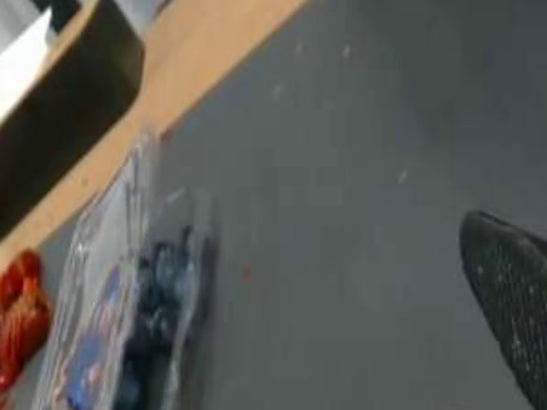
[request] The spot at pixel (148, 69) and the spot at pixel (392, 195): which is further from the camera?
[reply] spot at pixel (148, 69)
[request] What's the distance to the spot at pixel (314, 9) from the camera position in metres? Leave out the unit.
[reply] 0.437
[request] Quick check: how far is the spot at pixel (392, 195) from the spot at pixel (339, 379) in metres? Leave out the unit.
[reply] 0.073
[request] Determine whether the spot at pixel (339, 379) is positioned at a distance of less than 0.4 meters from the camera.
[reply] Yes.
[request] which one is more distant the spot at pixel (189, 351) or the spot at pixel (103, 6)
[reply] spot at pixel (103, 6)
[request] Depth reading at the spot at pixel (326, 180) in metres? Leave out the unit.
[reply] 0.322
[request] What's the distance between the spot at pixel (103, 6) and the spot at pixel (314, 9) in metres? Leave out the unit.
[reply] 0.259
